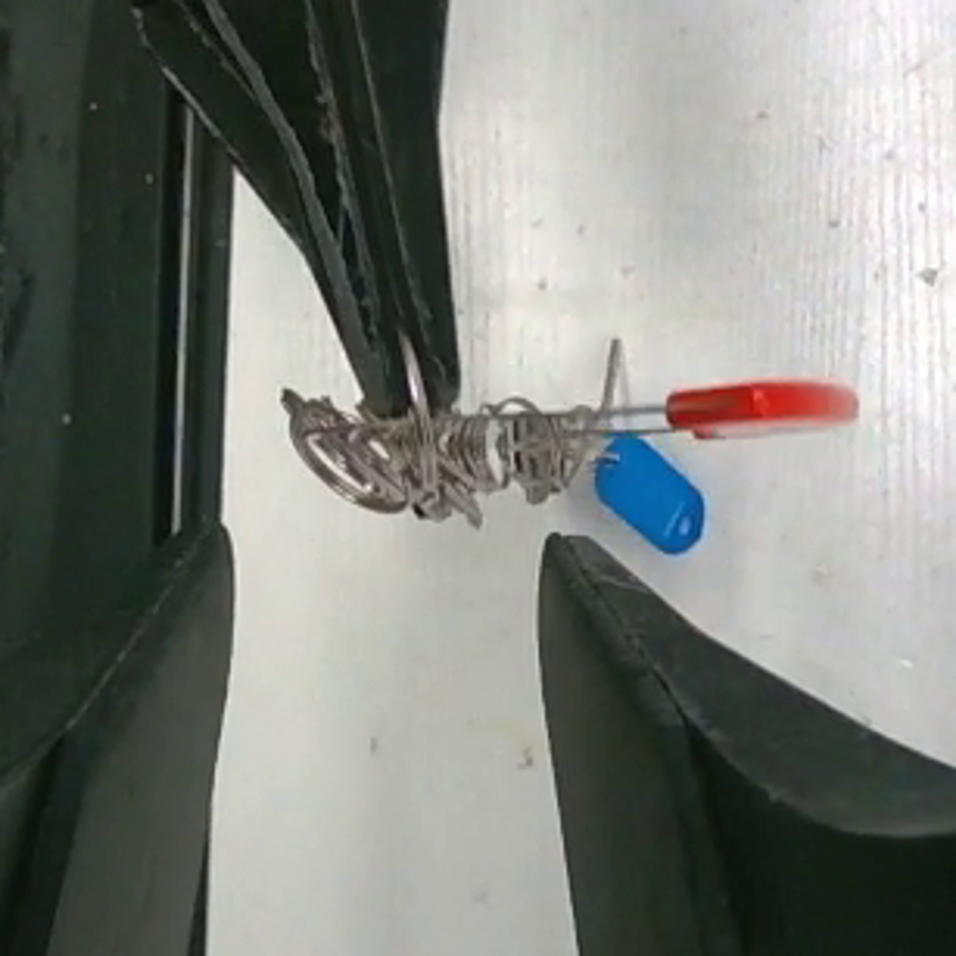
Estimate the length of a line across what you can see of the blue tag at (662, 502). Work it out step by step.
Actual size ≈ 3.7 cm
Opposite edges: (603, 456), (698, 531)
Apparent size = √((698 - 603)² + (531 - 456)²) = 121 px
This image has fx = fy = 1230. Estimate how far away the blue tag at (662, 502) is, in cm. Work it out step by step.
Depth = focal length · actual size / apparent size = 1230 · 3.7 / 121 = 37.6 cm
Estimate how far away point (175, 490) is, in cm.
42.4
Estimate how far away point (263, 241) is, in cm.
41.7
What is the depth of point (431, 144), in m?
0.156
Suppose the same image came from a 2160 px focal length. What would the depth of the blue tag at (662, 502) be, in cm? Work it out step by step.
Depth = focal length · actual size / apparent size = 2160 · 3.7 / 121 = 66.0 cm
